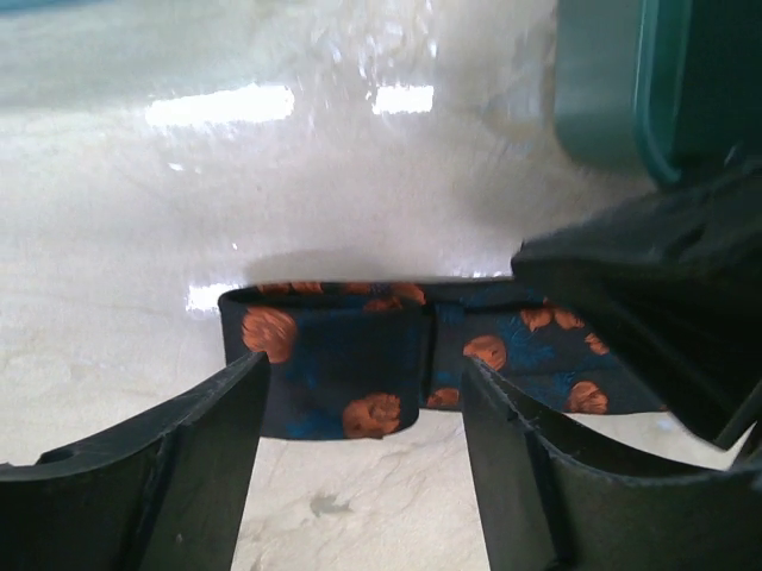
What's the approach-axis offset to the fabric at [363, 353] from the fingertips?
About 0.018m.

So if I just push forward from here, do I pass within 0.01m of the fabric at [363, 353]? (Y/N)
N.

